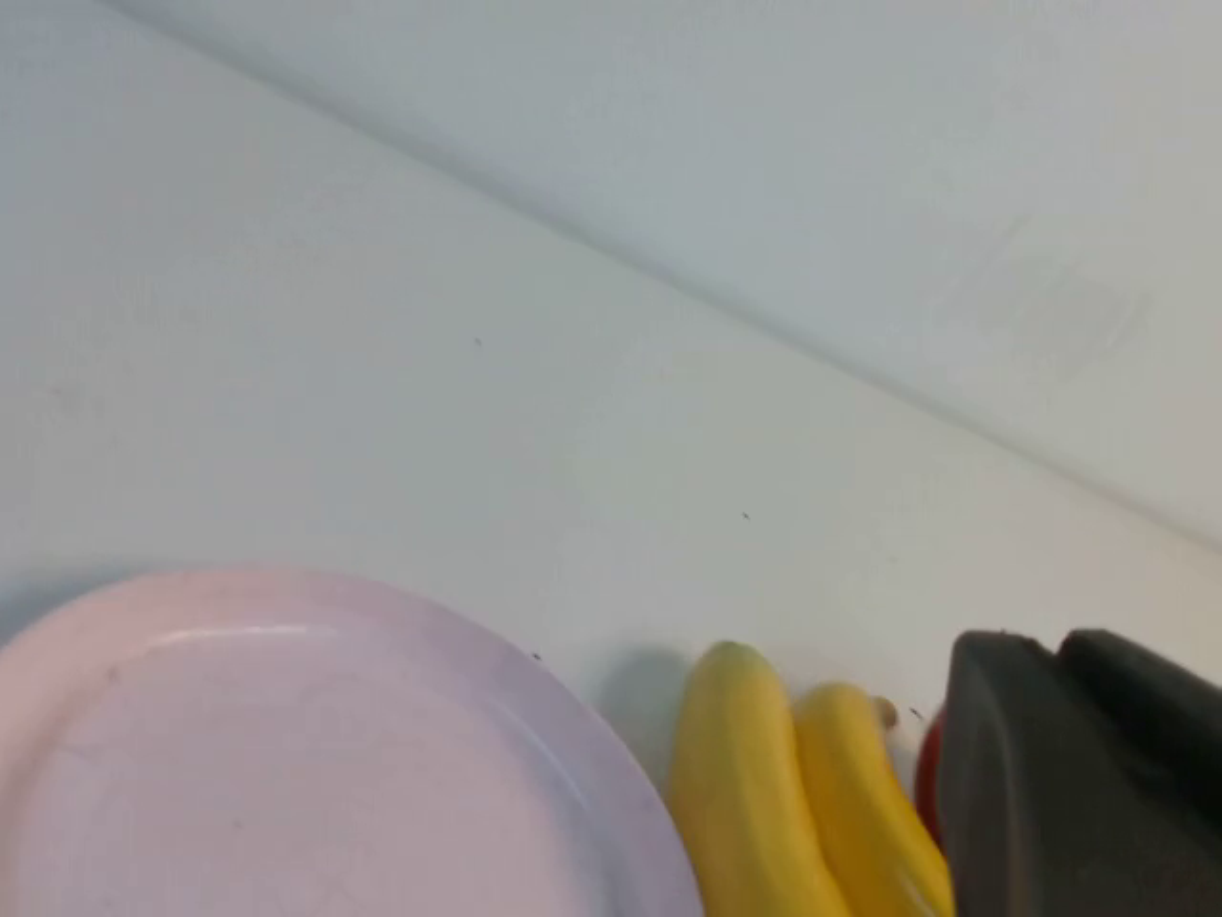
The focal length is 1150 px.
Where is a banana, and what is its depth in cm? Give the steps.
Location: (736, 797)
Endpoints: (672, 811), (799, 775)
Span in the image = sqrt((799 - 672)^2 + (811 - 775)^2) = 132 px
Actual span: about 4.1 cm
Distance = focal length * actual span / span in the image = 1150 * 4.1 / 132 = 35.7 cm
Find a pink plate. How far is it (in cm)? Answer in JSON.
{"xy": [235, 744], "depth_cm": 30.5}
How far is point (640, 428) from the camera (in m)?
0.588
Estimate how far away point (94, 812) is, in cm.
27.0
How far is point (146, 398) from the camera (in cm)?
41.5
